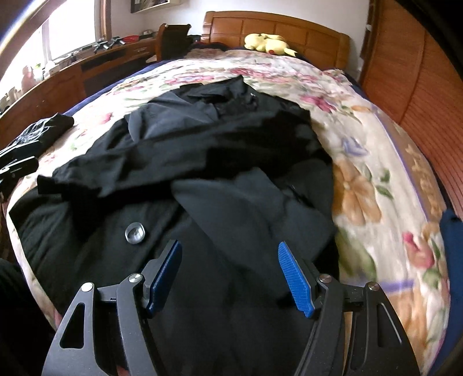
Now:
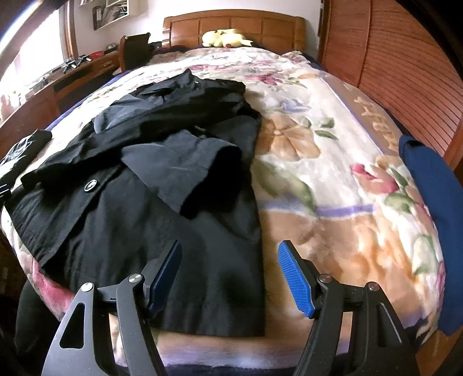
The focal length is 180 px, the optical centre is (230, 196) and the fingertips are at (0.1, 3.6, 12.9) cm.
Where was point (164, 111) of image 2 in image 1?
[233, 136]
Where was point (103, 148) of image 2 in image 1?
[154, 176]
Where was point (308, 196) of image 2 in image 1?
[373, 273]
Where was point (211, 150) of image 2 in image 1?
[316, 234]
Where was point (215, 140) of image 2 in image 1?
[315, 215]
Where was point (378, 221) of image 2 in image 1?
[415, 297]
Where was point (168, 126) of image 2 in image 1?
[238, 159]
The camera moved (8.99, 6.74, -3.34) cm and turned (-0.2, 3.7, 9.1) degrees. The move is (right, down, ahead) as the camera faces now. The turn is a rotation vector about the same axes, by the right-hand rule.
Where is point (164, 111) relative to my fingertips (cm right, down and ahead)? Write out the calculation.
In image 1: (233, 136)
Lens distortion: too large to triangulate
Depth by eye ≈ 27.5 cm
Right of the camera ≈ -11.7 cm
Down from the camera ≈ -15.0 cm
From the fingertips = (right, down, depth) - fingertips = (-11.7, -15.0, 27.5) - (0.1, 3.6, 12.9) = (-11.8, -18.6, 14.6) cm
Between the fingers? no
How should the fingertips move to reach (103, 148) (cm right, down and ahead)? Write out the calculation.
In image 1: (154, 176)
Lens distortion: too large to triangulate
Depth by eye ≈ 22.5 cm
Right of the camera ≈ -20.2 cm
Down from the camera ≈ -7.6 cm
From the fingertips = (right, down, depth) - fingertips = (-20.2, -7.6, 22.5) - (0.1, 3.6, 12.9) = (-20.3, -11.2, 9.6) cm
Between the fingers? no
